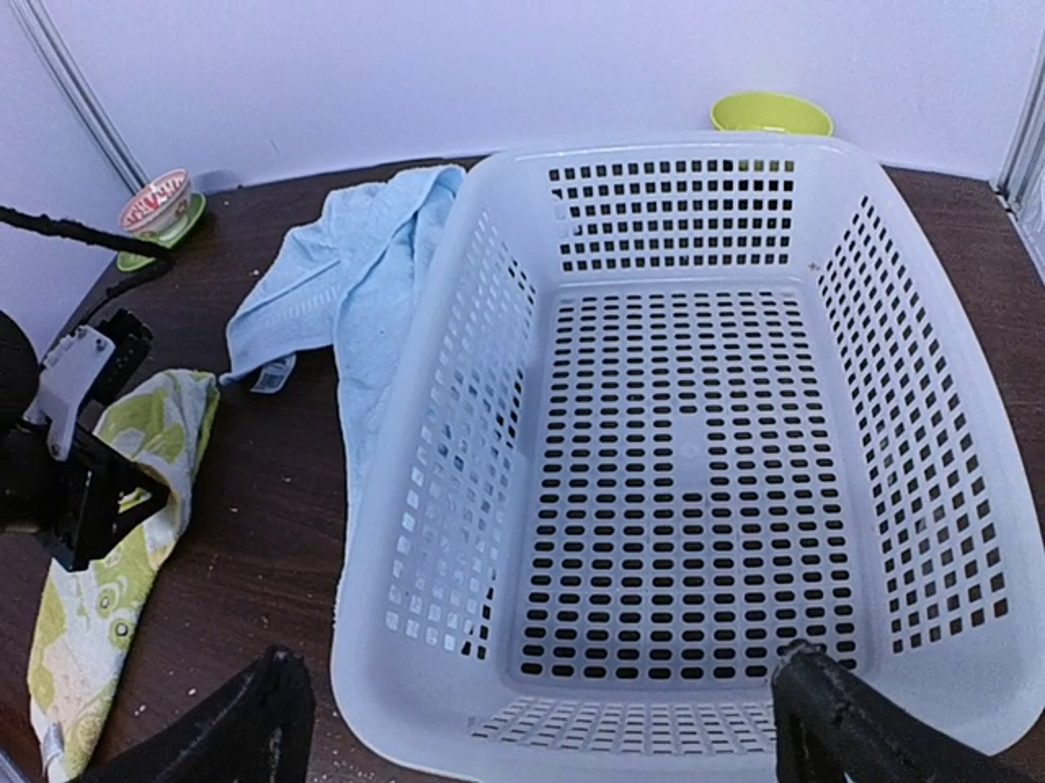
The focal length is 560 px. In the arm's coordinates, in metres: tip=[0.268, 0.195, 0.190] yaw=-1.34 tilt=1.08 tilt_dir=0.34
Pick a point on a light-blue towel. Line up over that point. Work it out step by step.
Light-blue towel: at (343, 284)
Going straight down, the gripper lands at: (601, 720)
Gap right in the picture ≈ -0.192 m
Gap up in the picture ≈ 0.325 m
Picture right, in the arm's axes = (cos(yaw), sin(yaw)) = (cos(-1.34), sin(-1.34)) = (0.229, -0.973)
Picture up, in the arm's axes = (-sin(yaw), cos(yaw)) = (0.973, 0.229)
Move = gap right × picture right + gap up × picture up = -0.192 × (0.229, -0.973) + 0.325 × (0.973, 0.229) = (0.272, 0.261) m
Goal = tip + move = (0.268, 0.195) + (0.272, 0.261) = (0.540, 0.456) m
Distance to move = √(0.272² + 0.261²) = 0.377 m
Lined up already (within 0.02 m)? 0.377 ≥ 0.02, so no
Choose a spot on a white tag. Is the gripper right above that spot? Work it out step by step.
White tag: at (278, 371)
Going straight down, the gripper lands at: (601, 720)
Gap right in the picture ≈ -0.243 m
Gap up in the picture ≈ 0.253 m
Picture right, in the arm's axes = (cos(yaw), sin(yaw)) = (cos(-1.34), sin(-1.34)) = (0.229, -0.973)
Picture up, in the arm's axes = (-sin(yaw), cos(yaw)) = (0.973, 0.229)
Move = gap right × picture right + gap up × picture up = -0.243 × (0.229, -0.973) + 0.253 × (0.973, 0.229) = (0.191, 0.294) m
Goal = tip + move = (0.268, 0.195) + (0.191, 0.294) = (0.459, 0.489) m
Distance to move = √(0.191² + 0.294²) = 0.351 m
Lined up (within 0.02 m)? 0.351 ≥ 0.02, so no
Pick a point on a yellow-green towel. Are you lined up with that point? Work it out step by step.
Yellow-green towel: at (157, 424)
Going straight down, the gripper lands at: (601, 720)
Gap right in the picture ≈ -0.329 m
Gap up in the picture ≈ 0.190 m
Picture right, in the arm's axes = (cos(yaw), sin(yaw)) = (cos(-1.34), sin(-1.34)) = (0.229, -0.973)
Picture up, in the arm's axes = (-sin(yaw), cos(yaw)) = (0.973, 0.229)
Move = gap right × picture right + gap up × picture up = -0.329 × (0.229, -0.973) + 0.190 × (0.973, 0.229) = (0.110, 0.364) m
Goal = tip + move = (0.268, 0.195) + (0.110, 0.364) = (0.378, 0.559) m
Distance to move = √(0.110² + 0.364²) = 0.380 m
Lined up (within 0.02 m)? 0.380 ≥ 0.02, so no
